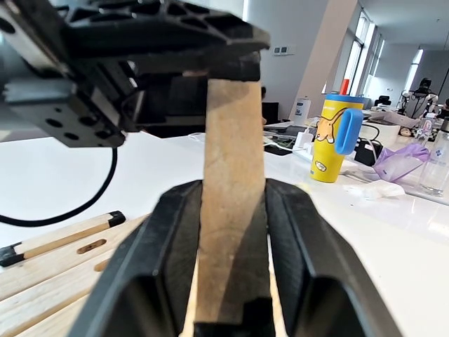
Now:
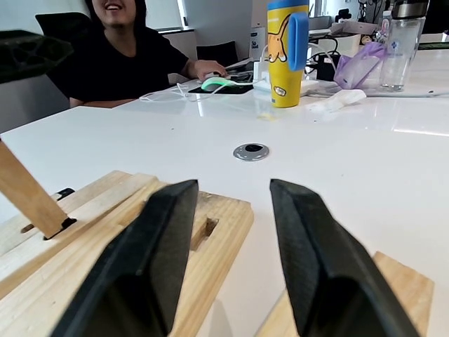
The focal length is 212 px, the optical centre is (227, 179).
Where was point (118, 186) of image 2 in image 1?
hidden
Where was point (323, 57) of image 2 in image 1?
[365, 143]
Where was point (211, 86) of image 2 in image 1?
hidden
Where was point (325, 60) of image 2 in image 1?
[366, 146]
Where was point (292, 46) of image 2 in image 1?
[343, 134]
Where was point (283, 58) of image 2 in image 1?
[330, 140]
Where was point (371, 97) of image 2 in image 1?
[409, 195]
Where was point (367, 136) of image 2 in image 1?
[404, 237]
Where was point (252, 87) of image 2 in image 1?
[291, 152]
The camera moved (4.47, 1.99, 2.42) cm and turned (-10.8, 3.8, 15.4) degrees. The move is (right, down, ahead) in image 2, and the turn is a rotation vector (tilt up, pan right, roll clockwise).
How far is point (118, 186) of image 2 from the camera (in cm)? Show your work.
Same point in image 1: hidden, so can't triangulate
Depth ~ 25.4 cm
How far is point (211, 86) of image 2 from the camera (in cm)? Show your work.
Same point in image 1: hidden, so can't triangulate
Depth ~ 76.2 cm
